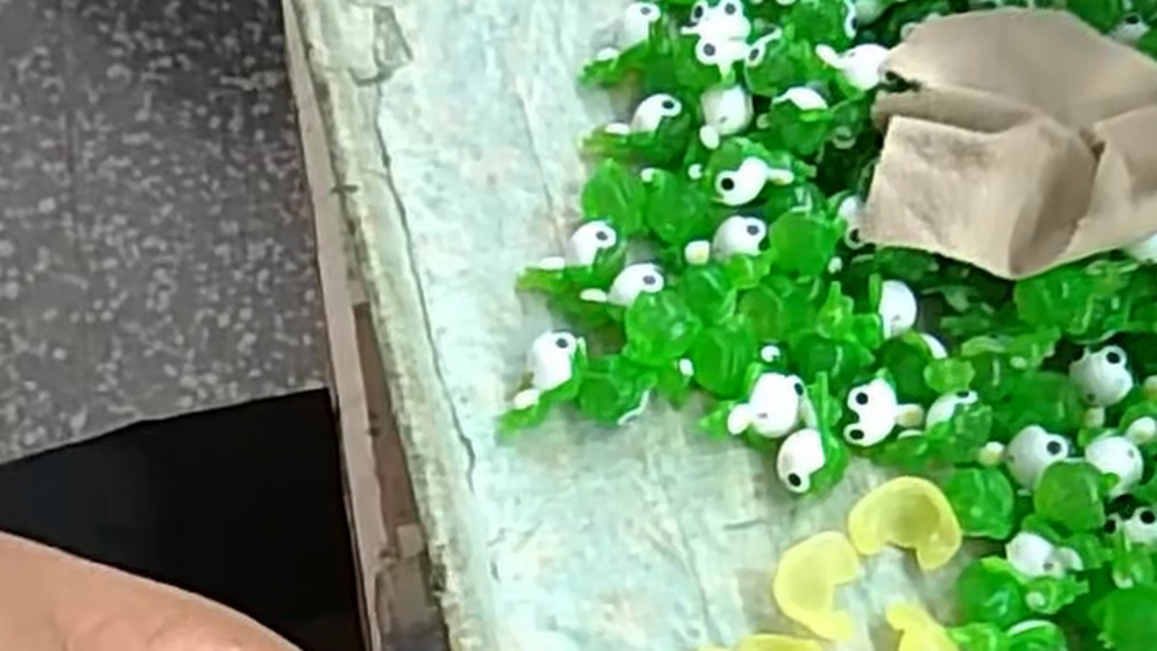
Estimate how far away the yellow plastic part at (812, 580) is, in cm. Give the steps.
Opposite edges: (826, 532), (826, 642)
True size ~ 2.4 cm
Size in pixels = 642 - 532 = 110 px
Focal length ~ 1260 px
Distance = focal length * true size / size in pixels = 1260 * 2.4 / 110 = 27.5 cm
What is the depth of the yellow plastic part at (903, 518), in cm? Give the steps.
Opposite edges: (846, 525), (960, 526)
True size ~ 2.5 cm
Size in pixels = sqrt((960 - 846)**2 + (526 - 525)**2) = 114 px
Distance = focal length * true size / size in pixels = 1260 * 2.5 / 114 = 27.6 cm
